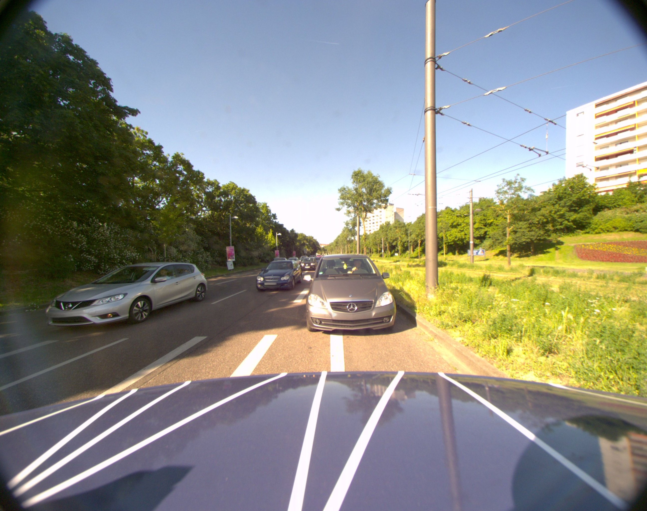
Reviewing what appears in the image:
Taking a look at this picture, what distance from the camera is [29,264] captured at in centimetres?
1163

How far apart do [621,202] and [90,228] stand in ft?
217

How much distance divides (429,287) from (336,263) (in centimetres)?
274

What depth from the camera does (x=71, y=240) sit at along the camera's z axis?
13.7 meters

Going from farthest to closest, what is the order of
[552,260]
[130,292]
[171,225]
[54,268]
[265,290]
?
[552,260] > [171,225] > [54,268] > [265,290] > [130,292]

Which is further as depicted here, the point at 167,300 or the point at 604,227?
the point at 604,227

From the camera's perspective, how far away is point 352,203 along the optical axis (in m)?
17.7

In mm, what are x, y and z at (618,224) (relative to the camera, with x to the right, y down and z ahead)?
(42094, -4716, 32508)

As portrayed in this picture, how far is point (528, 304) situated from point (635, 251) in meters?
39.7

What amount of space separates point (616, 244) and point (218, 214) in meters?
54.3

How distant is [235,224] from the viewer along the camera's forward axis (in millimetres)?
33083

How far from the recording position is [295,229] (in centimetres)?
7549

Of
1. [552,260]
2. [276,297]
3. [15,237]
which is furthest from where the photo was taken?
[552,260]

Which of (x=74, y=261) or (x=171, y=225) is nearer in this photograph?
(x=74, y=261)

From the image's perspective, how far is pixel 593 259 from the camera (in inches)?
1090

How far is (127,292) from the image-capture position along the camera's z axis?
18.6 ft

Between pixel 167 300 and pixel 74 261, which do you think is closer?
pixel 167 300

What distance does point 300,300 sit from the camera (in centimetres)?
865

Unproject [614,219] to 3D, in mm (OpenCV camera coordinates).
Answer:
(42172, -5576, 33036)

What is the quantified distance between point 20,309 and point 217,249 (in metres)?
21.1

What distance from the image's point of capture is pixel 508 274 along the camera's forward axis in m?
15.4

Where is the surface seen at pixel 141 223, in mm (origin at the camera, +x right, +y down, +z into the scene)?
(-15848, -3018, 19701)

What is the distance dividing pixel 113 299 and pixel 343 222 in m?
28.6
